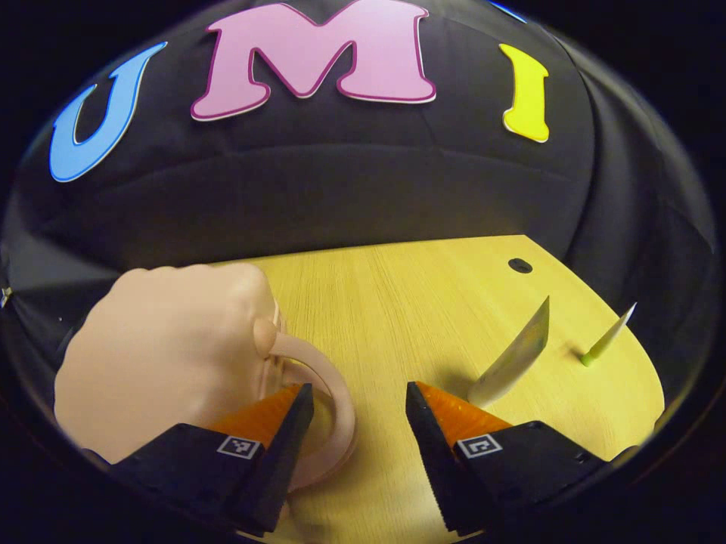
Does the desk located at (404, 303) or point (339, 229) sit farther from the camera?
Point (339, 229).
Report the depth value at point (428, 361). A rough figure will do.
10 inches.
What's the distance to point (345, 312) from the camera position? A rough figure will do.
13 inches.
How far is point (444, 386) from me, looking through this camera? A rough figure will do.
9 inches.
Work out whether point (372, 302) or point (308, 236) is the more distant one.
Point (308, 236).
